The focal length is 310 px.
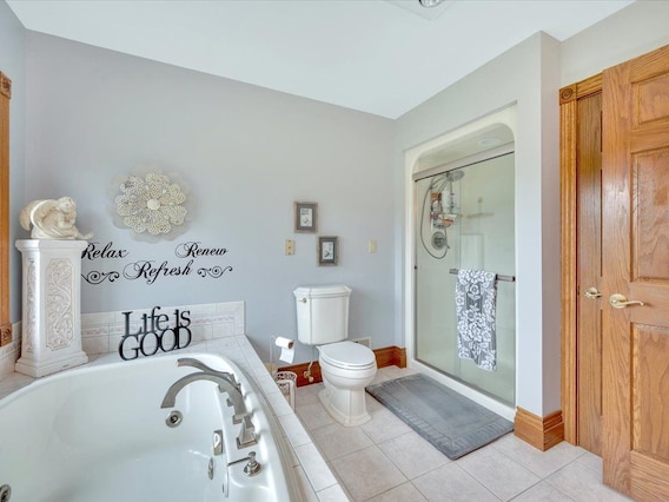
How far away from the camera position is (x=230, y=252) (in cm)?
219

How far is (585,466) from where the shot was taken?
1.52m

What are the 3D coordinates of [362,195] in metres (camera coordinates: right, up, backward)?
(0.25, 0.49, -2.67)

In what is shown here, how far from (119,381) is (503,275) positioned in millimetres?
2311

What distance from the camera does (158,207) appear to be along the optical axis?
1966 millimetres

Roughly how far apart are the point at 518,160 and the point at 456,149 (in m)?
0.77

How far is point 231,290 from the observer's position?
7.21 ft

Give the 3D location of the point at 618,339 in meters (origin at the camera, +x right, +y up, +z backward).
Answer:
(1.31, -0.41, -1.36)

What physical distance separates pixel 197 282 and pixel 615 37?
109 inches

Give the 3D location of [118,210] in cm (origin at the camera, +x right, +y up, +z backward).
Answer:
(-130, 25, -189)

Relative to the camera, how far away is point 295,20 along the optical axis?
1.62 meters

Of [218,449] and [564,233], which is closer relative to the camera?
[218,449]

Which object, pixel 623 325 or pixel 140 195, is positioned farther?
pixel 140 195

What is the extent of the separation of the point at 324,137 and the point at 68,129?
1.63 meters

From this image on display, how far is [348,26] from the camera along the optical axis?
1653 millimetres

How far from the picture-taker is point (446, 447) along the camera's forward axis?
1678mm

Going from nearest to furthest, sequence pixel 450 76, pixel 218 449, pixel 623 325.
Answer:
pixel 218 449 → pixel 623 325 → pixel 450 76

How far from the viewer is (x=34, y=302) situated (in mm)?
1560

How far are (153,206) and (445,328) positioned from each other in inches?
91.3

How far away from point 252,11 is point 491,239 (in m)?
2.02

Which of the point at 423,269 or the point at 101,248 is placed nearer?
the point at 101,248

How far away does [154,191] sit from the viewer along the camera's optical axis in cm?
196

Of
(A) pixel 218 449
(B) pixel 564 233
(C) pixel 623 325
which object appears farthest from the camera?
(B) pixel 564 233
